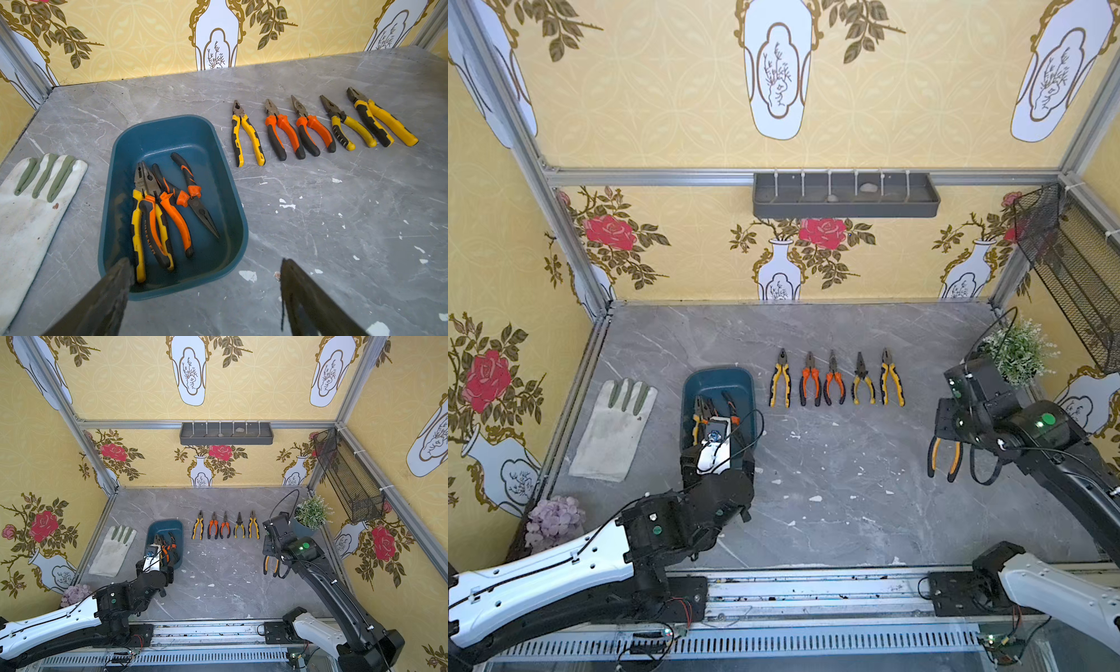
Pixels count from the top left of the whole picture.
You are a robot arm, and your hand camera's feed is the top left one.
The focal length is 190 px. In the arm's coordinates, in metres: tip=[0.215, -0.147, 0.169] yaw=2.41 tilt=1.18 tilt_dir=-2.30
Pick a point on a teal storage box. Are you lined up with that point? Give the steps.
Teal storage box: pixel (165, 122)
Where the gripper would land if lowered vertically: (206, 305)
Gap right in the image ≈ -0.066 m
Gap up in the image ≈ 0.238 m
Image right, in the arm's axes = (cos(yaw), sin(yaw)) = (cos(2.41), sin(2.41)) = (-0.744, 0.668)
Image up, in the arm's axes = (-sin(yaw), cos(yaw)) = (-0.668, -0.744)
Move = gap right × image right + gap up × image up = -0.066 × (-0.744, 0.668) + 0.238 × (-0.668, -0.744) = (-0.110, -0.221) m
Target = tip + move = (0.215, -0.147) + (-0.110, -0.221) = (0.105, -0.368) m
Length of the move = √((-0.110)² + (-0.221)²) = 0.247 m
Lined up (within 0.02 m)? 0.247 ≥ 0.02, so no
